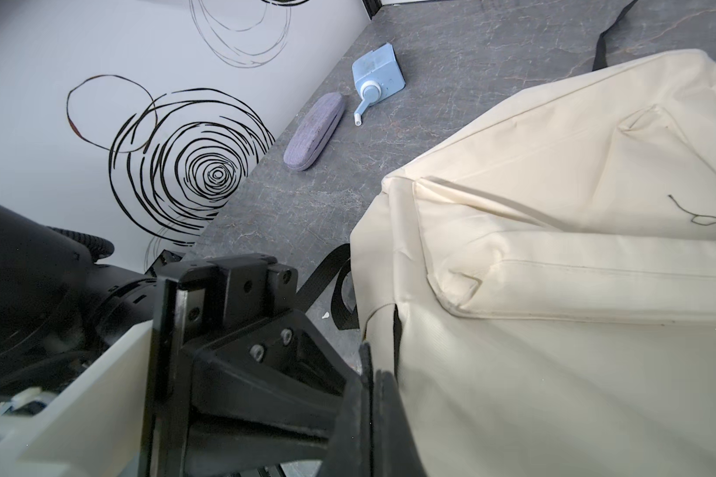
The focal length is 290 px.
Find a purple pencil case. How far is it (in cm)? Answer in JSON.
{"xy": [318, 125], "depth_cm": 51.4}
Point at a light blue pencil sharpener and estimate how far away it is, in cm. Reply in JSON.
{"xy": [376, 73], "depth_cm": 48.5}
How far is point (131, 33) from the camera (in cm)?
47.6
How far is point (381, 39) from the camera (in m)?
0.625
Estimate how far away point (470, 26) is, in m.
0.507
